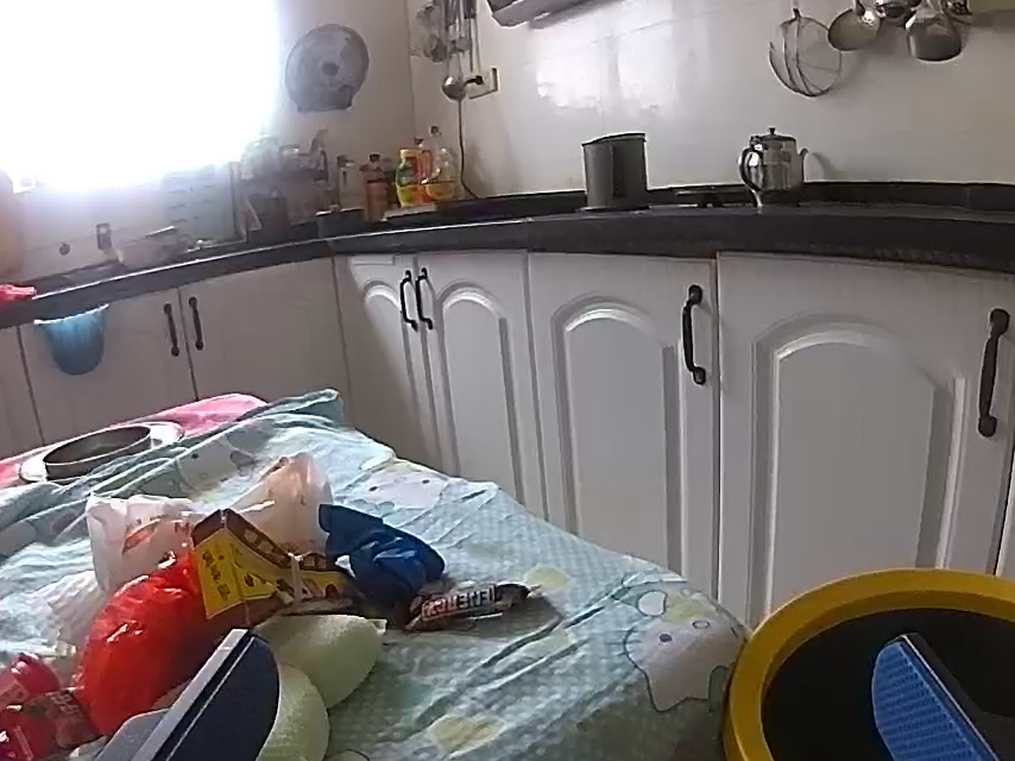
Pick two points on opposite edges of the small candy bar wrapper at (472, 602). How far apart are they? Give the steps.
Actual span ≈ 6.6 cm
Endpoints: (407, 617), (530, 590)
Apparent span = √((530 − 407)² + (617 − 590)²) = 126 px
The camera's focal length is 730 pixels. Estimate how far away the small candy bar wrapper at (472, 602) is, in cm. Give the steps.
Distance = focal length × actual span / apparent span = 730 × 6.6 / 126 = 38.2 cm
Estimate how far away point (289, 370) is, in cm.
172.5
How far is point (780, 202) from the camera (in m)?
1.23
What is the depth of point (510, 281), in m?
1.20
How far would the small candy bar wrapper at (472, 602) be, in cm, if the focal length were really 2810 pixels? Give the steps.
Distance = focal length × actual span / apparent span = 2810 × 6.6 / 126 = 147.2 cm
